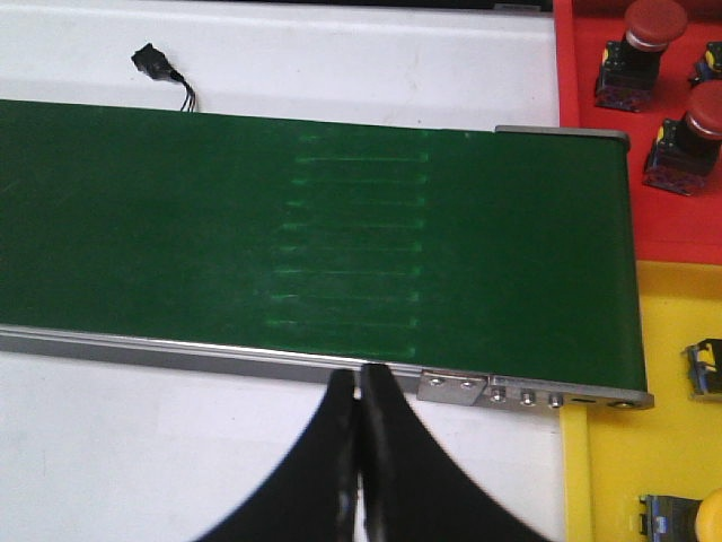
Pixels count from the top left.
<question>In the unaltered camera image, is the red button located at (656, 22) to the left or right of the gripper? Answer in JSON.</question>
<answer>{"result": "right"}</answer>
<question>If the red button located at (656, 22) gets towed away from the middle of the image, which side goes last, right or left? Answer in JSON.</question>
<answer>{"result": "left"}</answer>
